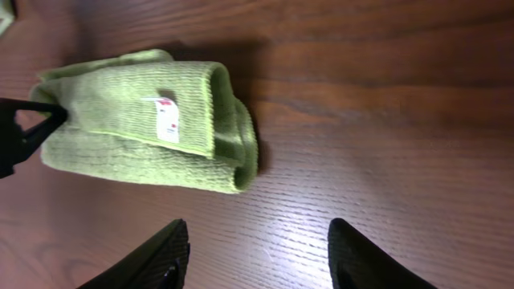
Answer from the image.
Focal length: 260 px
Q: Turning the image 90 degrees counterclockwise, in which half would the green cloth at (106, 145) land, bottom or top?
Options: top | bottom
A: bottom
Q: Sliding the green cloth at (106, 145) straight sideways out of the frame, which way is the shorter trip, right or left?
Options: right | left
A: left
